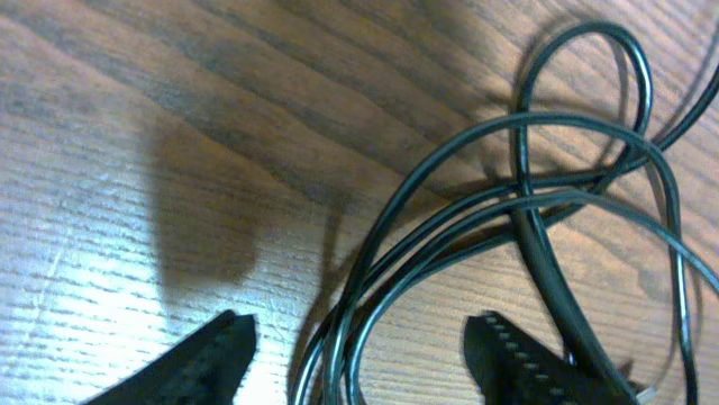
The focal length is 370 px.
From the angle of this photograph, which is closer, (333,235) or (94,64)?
(94,64)

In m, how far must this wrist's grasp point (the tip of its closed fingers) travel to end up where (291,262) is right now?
0.033

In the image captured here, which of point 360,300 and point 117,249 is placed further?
point 360,300

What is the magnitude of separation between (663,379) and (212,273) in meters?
0.230

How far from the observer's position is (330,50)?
109 millimetres

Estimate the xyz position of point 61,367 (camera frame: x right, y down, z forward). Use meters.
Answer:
(-0.083, 0.045, 0.100)

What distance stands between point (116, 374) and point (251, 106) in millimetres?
86

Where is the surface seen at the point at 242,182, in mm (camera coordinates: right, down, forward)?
(-35, -6, 107)

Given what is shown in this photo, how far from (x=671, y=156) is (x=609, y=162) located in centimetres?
3.9

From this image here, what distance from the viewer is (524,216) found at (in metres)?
0.139

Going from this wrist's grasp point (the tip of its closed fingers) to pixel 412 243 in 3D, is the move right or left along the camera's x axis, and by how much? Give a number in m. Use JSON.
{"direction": "right", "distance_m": 0.018}

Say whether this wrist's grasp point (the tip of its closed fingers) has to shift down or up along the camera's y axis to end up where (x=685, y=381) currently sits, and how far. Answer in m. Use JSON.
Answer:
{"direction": "down", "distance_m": 0.062}

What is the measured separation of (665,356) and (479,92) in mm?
175

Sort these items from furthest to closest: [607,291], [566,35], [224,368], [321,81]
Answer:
[607,291]
[566,35]
[321,81]
[224,368]

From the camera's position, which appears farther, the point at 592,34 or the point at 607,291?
the point at 607,291

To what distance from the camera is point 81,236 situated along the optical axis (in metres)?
0.096

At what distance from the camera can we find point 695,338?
19.3 cm

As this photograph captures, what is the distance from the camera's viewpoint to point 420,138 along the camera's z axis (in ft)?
0.405

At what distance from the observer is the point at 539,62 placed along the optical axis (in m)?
0.131

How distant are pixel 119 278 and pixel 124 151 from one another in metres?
0.035

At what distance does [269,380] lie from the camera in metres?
0.119

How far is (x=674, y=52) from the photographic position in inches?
6.13

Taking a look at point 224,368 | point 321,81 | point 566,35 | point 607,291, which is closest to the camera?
point 224,368

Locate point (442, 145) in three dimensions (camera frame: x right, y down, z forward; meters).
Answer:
(0.027, -0.020, 0.125)

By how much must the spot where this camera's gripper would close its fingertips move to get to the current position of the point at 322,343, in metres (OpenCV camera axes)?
(-0.012, 0.013, 0.026)

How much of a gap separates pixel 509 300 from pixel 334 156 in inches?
3.65

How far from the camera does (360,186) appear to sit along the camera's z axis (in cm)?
11.9
